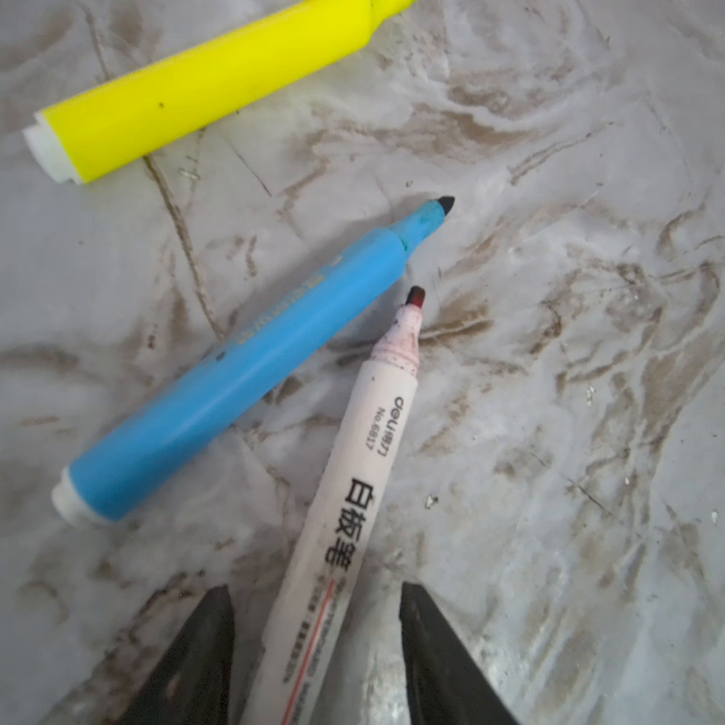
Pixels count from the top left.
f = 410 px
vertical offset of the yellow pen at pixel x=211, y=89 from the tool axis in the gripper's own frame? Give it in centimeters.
Up 10.3 centimeters.
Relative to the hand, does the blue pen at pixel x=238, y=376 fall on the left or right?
Left.
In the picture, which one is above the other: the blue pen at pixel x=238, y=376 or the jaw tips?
The blue pen at pixel x=238, y=376.
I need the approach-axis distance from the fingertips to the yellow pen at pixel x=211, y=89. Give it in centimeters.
Around 6.4 centimeters.
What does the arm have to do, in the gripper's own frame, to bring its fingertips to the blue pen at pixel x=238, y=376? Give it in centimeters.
Left 1.8 centimeters / up 4.7 centimeters / forward 2.2 centimeters.
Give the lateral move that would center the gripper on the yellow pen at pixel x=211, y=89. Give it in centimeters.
Left 2.7 centimeters.
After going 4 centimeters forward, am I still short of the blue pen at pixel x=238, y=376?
No.
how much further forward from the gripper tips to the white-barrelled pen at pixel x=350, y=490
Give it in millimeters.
Around 12 millimeters.
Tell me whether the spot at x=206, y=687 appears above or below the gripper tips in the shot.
Below.
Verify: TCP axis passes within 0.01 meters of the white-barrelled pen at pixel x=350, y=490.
No.
